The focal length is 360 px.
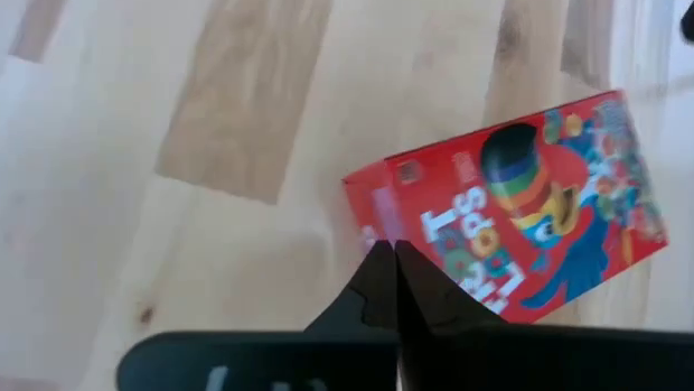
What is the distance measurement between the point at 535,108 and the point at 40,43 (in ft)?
0.709

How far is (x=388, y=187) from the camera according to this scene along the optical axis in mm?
119

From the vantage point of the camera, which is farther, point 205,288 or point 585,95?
point 585,95

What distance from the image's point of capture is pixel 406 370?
79 millimetres

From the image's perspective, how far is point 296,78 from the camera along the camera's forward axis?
151mm

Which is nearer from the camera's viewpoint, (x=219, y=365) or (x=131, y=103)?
(x=219, y=365)

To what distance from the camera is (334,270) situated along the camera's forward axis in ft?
0.490

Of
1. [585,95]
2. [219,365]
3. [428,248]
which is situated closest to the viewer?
[219,365]

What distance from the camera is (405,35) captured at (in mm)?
170

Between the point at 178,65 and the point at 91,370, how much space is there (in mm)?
111

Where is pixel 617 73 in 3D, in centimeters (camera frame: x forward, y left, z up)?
(21.5, -16.3, 7.4)

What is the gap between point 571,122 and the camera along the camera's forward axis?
14.3cm

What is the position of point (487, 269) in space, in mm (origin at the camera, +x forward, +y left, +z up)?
(124, -49, -26)

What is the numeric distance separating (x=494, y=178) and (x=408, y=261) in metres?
0.059

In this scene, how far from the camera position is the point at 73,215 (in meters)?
0.122

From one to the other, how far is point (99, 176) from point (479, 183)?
5.22 inches

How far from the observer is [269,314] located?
14.0cm

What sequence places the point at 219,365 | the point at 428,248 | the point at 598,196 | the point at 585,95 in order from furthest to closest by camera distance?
1. the point at 585,95
2. the point at 598,196
3. the point at 428,248
4. the point at 219,365

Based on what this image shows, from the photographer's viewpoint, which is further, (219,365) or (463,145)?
(463,145)

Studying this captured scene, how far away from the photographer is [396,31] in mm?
168

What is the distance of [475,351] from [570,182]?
0.121 meters

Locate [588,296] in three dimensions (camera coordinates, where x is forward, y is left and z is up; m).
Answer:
(0.193, -0.131, -0.055)

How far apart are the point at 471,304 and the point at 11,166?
14.5 cm
